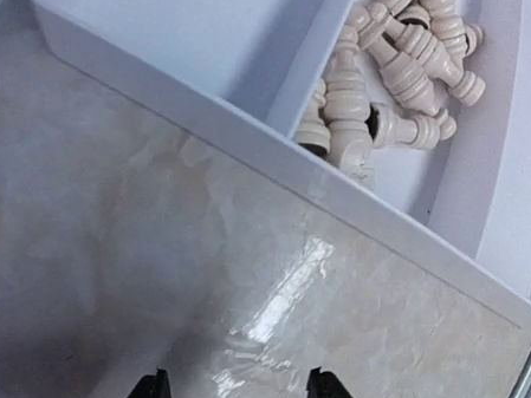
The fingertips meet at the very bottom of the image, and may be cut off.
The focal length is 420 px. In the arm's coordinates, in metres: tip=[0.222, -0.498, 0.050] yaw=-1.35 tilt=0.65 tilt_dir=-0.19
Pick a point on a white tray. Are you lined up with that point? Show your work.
White tray: pixel (204, 7)
Where the gripper would land, going straight down: (205, 355)
Offset right in the picture ≈ -0.001 m
Offset up in the picture ≈ 0.118 m
Picture right, in the arm's axes = (cos(yaw), sin(yaw)) = (cos(-1.35), sin(-1.35)) = (0.219, -0.976)
Picture up, in the arm's axes = (-sin(yaw), cos(yaw)) = (0.976, 0.219)
Move = offset right × picture right + offset up × picture up = -0.001 × (0.219, -0.976) + 0.118 × (0.976, 0.219) = (0.115, 0.027) m
Goal = tip + move = (0.222, -0.498) + (0.115, 0.027) = (0.337, -0.471) m
Distance to move = √(0.115² + 0.027²) = 0.118 m
Lined up (within 0.02 m)? 0.118 ≥ 0.02, so no
